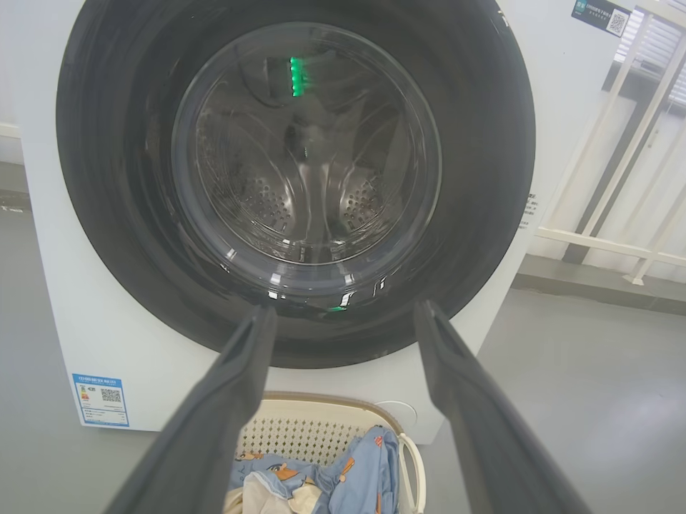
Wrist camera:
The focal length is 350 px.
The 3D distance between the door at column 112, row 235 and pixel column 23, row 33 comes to two hundred four millimetres.
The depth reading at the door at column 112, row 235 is three hundred ninety-two millimetres.
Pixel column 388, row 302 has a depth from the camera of four hundred sixty-seven millimetres.
